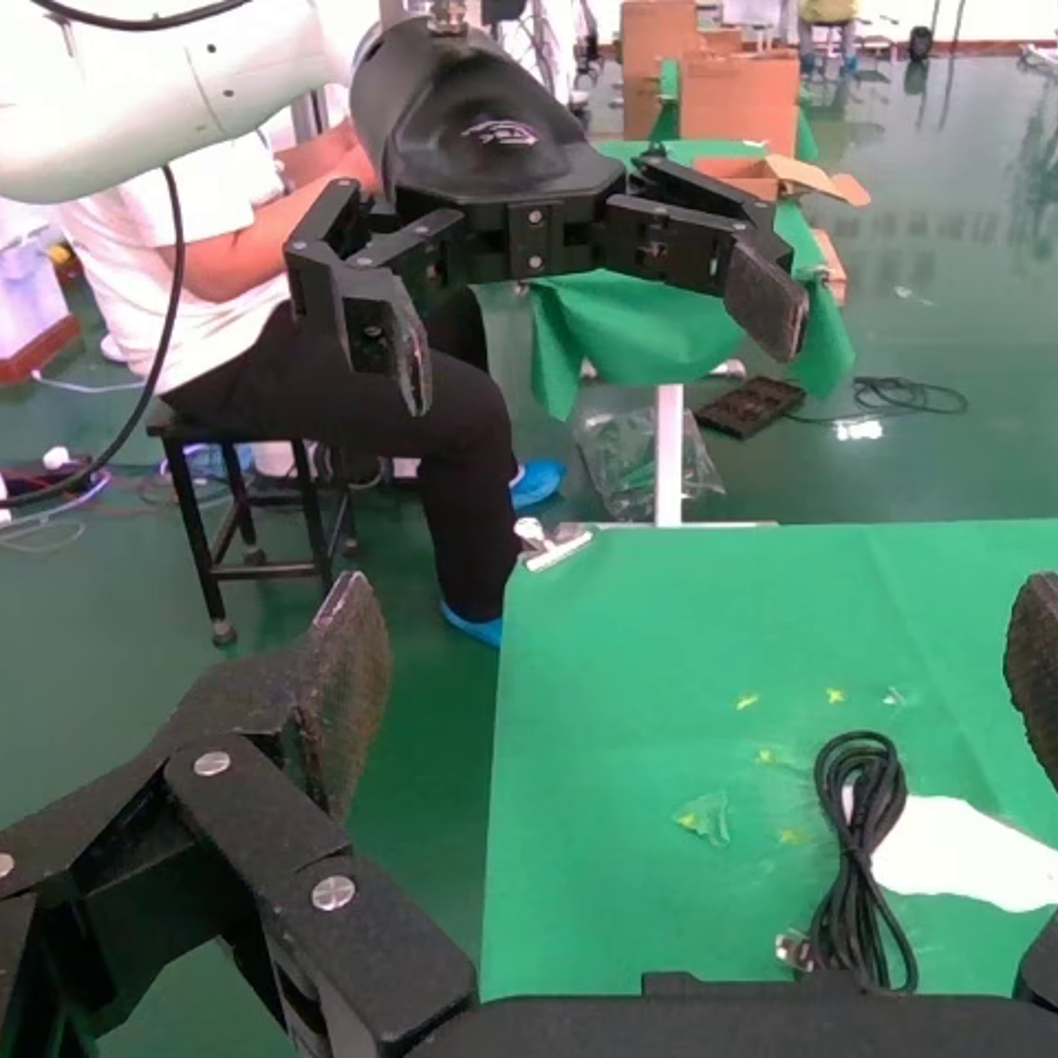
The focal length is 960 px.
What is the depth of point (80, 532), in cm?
229.0
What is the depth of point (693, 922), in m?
0.571
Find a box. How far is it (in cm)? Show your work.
Pixel: (737, 87)
Opposite edges: (683, 98), (797, 102)
Size in the image = √((797 − 683)² + (102 − 98)²) = 114 px
True size ≈ 32.1 cm
Depth = focal length × true size / size in the image = 960 × 32.1 / 114 = 270.3 cm
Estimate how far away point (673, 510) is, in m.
2.134
